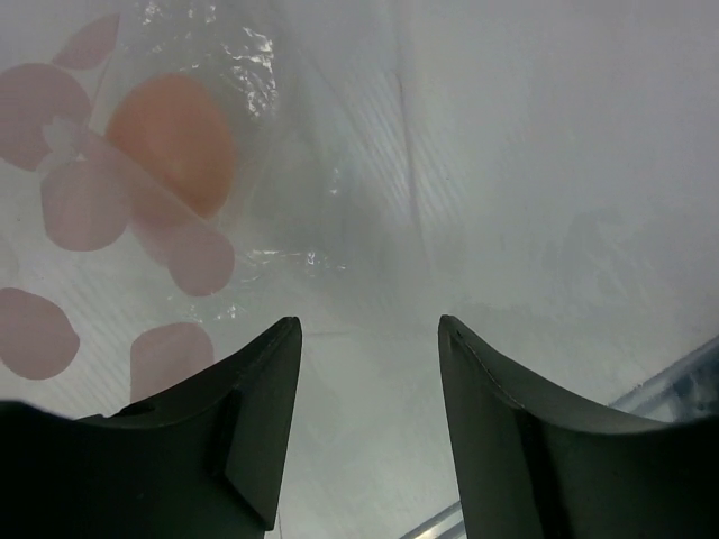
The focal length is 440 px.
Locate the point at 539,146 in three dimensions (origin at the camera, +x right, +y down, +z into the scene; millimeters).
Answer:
(93, -66, 232)

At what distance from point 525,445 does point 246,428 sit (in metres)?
0.05

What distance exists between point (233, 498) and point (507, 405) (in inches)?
2.04

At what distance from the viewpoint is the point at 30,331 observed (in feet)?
0.64

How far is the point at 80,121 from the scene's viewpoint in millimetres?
181

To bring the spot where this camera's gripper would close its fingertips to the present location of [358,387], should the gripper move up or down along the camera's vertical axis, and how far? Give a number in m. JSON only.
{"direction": "down", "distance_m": 0.046}

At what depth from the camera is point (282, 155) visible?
0.666ft

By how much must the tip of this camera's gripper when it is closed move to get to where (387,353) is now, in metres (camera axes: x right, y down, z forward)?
(0.011, 0.027, 0.093)

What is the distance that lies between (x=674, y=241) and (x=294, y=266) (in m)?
0.23

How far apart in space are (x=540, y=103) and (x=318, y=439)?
216 millimetres

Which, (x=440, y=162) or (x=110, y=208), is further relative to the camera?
(x=440, y=162)

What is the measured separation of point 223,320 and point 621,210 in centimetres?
23.2

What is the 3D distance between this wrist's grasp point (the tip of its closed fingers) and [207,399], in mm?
76

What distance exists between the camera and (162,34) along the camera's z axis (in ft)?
0.59

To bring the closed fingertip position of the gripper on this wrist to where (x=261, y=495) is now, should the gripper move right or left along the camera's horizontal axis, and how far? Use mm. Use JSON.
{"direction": "left", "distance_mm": 24}

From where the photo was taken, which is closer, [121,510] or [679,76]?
[121,510]

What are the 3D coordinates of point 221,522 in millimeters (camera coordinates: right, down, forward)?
(-26, 45, 77)

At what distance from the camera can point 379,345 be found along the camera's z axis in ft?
0.79

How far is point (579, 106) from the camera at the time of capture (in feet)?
0.76

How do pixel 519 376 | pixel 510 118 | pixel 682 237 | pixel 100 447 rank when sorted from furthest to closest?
pixel 682 237 > pixel 510 118 > pixel 519 376 > pixel 100 447

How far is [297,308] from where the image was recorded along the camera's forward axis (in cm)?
22.3

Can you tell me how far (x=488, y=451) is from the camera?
86 millimetres

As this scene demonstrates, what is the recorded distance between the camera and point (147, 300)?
0.20 meters

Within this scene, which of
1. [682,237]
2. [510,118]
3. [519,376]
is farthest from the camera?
[682,237]

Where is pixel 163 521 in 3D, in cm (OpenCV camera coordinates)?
(-2.8, 3.5, 6.0)

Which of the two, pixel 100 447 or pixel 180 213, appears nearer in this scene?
pixel 100 447

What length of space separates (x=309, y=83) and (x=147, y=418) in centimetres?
17.1
